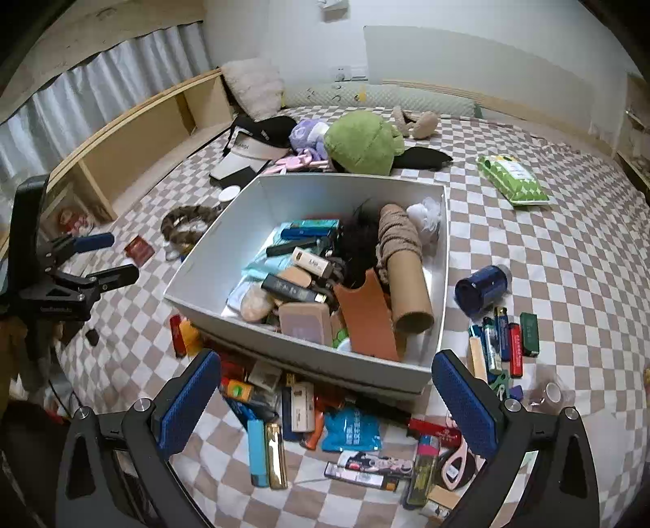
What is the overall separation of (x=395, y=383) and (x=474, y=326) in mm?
159

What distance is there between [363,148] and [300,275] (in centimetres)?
30.6

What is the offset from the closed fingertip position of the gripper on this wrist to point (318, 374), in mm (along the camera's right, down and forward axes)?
(-10, 63, 120)

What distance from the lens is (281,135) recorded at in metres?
0.631

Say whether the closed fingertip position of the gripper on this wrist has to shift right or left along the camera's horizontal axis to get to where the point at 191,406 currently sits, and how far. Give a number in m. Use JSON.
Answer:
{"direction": "left", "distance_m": 0.051}

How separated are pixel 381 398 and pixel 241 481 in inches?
7.68

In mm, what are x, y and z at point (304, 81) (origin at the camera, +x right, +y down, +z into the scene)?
(-118, -1004, 982)

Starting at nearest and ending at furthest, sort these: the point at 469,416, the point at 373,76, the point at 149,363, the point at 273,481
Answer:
the point at 469,416 → the point at 273,481 → the point at 149,363 → the point at 373,76

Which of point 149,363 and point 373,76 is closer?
point 149,363

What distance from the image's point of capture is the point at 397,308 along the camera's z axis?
237 mm

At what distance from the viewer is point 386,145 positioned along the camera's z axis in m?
0.471

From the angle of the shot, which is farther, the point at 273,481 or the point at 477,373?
the point at 477,373

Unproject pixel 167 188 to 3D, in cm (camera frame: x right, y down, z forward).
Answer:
(-52.0, -29.5, 65.4)

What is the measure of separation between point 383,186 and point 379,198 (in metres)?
0.023

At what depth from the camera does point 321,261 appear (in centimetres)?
30.9

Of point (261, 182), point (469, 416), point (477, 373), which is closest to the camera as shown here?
point (469, 416)

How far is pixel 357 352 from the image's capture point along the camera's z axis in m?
0.242

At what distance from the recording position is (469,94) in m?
0.765

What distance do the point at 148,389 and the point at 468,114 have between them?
130.9cm

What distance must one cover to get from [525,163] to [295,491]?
92.3 cm

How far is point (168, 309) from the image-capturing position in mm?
387

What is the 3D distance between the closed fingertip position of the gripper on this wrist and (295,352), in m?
0.100

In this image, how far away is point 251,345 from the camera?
0.854 ft

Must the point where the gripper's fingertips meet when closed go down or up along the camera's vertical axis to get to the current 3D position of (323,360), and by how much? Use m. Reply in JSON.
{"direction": "down", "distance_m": 0.036}

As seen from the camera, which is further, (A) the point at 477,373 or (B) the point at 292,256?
(B) the point at 292,256

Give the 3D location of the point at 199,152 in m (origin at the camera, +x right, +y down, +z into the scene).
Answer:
(-0.494, -0.488, 0.785)

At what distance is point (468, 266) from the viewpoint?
360mm
